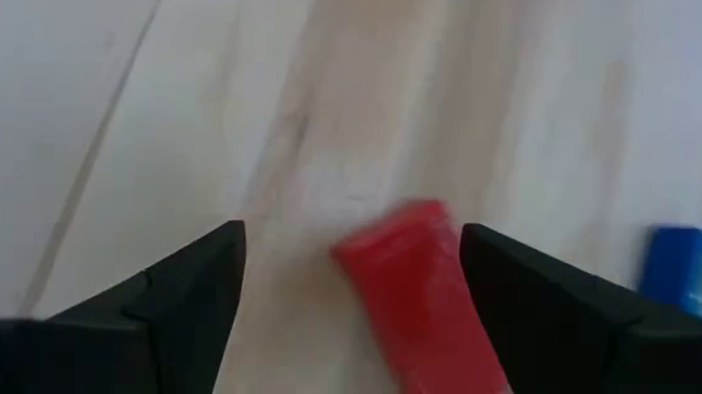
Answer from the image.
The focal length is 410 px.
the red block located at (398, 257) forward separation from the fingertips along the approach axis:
1.4 centimeters
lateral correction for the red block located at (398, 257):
Right
